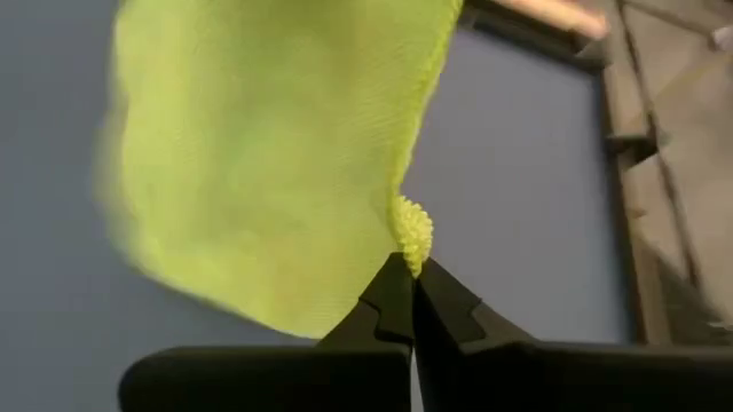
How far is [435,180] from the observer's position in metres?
0.443

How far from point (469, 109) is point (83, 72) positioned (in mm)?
461

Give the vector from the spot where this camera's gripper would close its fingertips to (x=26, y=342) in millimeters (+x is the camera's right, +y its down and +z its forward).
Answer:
(-255, 79, 155)

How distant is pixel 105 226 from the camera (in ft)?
1.019

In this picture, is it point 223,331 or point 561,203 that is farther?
point 561,203

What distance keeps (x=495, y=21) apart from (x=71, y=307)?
69.5cm

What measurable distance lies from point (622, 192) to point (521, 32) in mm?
336

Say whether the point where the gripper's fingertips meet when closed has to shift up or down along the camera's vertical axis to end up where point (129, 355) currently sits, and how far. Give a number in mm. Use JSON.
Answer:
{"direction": "down", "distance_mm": 93}

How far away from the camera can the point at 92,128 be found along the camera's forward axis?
0.346 meters

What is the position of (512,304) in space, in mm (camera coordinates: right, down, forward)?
(152, 102, 388)

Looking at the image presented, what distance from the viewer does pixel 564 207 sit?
48.3 centimetres

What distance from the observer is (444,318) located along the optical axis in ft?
0.222

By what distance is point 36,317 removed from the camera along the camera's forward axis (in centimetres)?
27.2

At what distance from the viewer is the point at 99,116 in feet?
1.162

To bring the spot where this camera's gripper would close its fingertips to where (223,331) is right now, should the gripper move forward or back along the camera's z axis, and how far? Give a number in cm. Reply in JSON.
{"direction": "forward", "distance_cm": 18.3}

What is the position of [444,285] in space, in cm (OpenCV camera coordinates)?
(1.7, 1.7, 8.2)

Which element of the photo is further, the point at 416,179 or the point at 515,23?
the point at 515,23

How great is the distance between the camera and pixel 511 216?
1.475ft

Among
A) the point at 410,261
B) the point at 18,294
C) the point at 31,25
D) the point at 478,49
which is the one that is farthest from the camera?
the point at 478,49

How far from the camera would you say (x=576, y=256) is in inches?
17.59

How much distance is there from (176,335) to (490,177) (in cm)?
38.3

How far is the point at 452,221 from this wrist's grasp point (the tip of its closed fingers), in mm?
323

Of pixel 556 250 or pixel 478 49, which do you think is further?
pixel 478 49

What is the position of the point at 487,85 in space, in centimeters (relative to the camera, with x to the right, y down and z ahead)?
(18.5, -18.9, 57.0)

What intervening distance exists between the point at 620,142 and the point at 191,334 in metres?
0.632

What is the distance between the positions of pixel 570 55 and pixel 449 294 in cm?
77.3

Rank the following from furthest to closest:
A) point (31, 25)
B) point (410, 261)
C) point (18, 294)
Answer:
point (31, 25)
point (18, 294)
point (410, 261)
